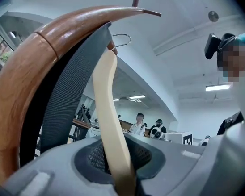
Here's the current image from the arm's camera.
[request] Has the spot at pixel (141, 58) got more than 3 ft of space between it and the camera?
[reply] Yes
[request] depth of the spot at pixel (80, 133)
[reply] It's roughly 2.3 ft from the lens.
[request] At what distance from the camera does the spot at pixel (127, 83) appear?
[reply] The depth is 12.3 ft.
